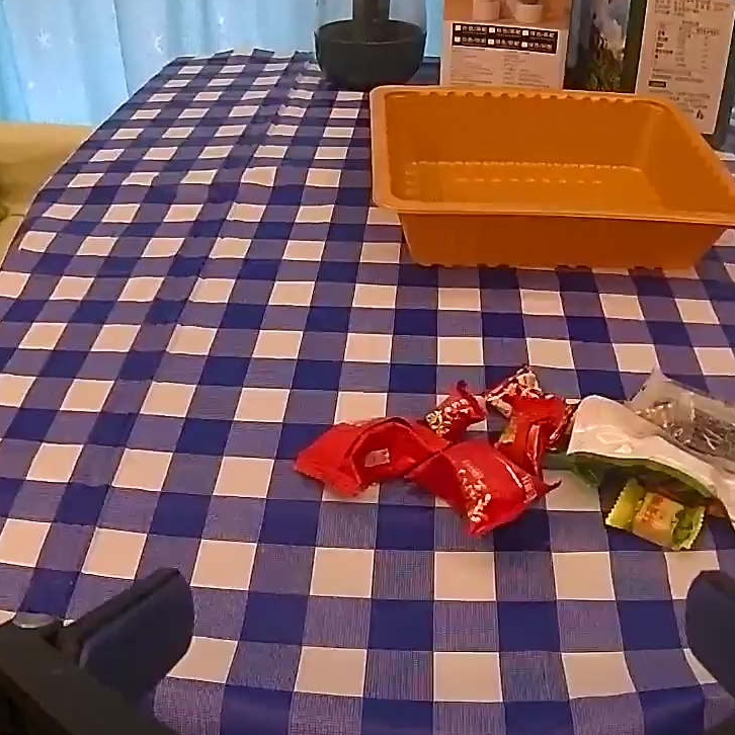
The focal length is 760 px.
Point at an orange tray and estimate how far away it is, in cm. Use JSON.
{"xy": [524, 179], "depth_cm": 64.0}
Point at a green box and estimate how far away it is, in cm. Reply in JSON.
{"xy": [660, 10], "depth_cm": 63.4}
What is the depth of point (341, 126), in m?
0.73
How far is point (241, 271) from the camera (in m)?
0.52
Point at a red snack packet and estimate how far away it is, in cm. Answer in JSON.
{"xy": [486, 485], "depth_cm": 34.8}
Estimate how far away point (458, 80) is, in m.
0.77
